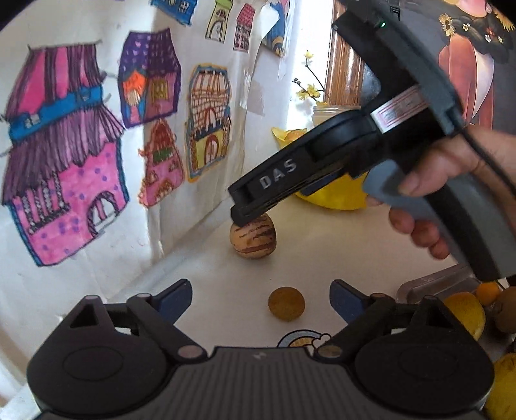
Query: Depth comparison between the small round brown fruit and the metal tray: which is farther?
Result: Farther: the metal tray
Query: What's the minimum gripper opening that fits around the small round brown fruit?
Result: About 2.9 cm across.
